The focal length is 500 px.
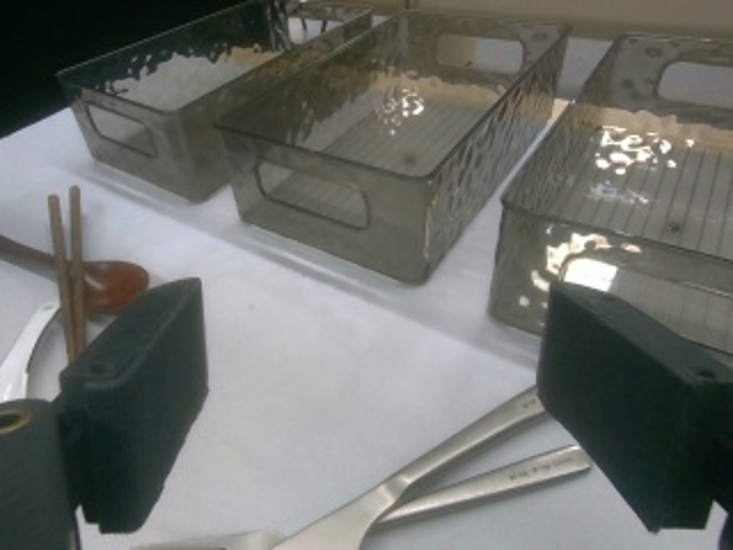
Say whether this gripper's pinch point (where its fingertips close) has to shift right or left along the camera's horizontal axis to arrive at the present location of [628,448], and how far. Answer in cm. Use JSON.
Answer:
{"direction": "right", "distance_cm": 4.0}

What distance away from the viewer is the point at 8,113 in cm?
61.4

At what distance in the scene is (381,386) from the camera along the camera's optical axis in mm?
254

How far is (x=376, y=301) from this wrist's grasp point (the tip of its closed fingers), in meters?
0.186

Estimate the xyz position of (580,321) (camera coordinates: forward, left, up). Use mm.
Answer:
(88, -36, -8)

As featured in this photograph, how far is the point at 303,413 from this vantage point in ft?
0.799

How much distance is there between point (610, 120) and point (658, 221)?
124mm

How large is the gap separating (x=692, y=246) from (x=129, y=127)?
39.8 centimetres

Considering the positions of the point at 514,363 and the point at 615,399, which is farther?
the point at 514,363

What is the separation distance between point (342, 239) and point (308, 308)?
0.161ft

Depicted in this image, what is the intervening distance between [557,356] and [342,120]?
37.9 cm

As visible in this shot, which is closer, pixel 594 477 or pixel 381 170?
pixel 594 477

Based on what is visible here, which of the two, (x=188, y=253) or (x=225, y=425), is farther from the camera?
(x=188, y=253)

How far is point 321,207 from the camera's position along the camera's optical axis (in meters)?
0.317

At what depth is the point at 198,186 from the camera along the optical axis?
0.375 meters

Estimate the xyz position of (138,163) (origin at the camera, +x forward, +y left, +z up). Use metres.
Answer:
(0.395, 0.187, 0.091)

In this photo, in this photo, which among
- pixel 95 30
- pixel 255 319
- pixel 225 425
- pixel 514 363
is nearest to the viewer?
pixel 225 425

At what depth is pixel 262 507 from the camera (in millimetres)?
211

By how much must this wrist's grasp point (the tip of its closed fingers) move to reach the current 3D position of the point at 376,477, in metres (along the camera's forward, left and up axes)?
(0.107, -0.004, -0.083)

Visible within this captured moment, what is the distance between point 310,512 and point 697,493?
0.169 metres

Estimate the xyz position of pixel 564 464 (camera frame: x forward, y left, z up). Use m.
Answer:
(0.219, -0.084, -0.081)

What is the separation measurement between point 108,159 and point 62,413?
423mm

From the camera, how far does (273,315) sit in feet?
0.961

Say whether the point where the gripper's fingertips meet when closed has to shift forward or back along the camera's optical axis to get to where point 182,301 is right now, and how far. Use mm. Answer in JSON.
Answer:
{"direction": "back", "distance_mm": 28}

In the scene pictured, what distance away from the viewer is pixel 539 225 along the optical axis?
0.754 ft

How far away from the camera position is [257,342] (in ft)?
0.911

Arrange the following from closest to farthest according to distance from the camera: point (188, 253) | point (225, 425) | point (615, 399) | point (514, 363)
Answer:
point (615, 399), point (225, 425), point (514, 363), point (188, 253)
